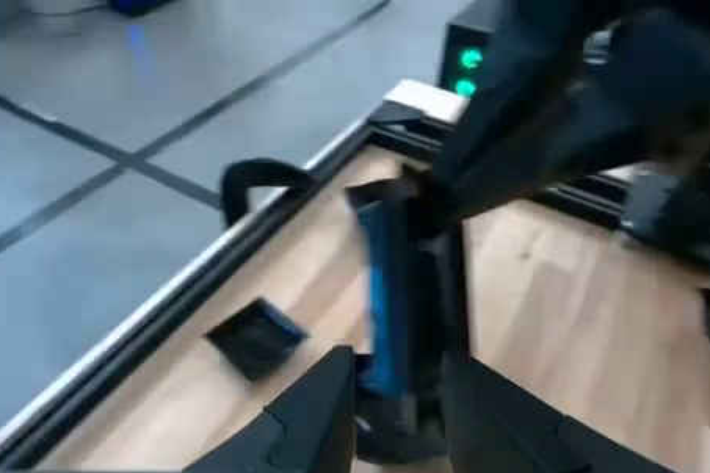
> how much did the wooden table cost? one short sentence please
i can't tell what the table cost from a photo.
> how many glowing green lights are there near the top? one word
two
> How far does the arm still need to advance before the fingertips are even with the point at x=256, y=335?
11.3 inches more.
> is the point at x=256, y=335 more right than the gripper fingers
No
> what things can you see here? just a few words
robot arm, gripper fingers, blue and black object, small black square item, wooden tabletop, tiled floor
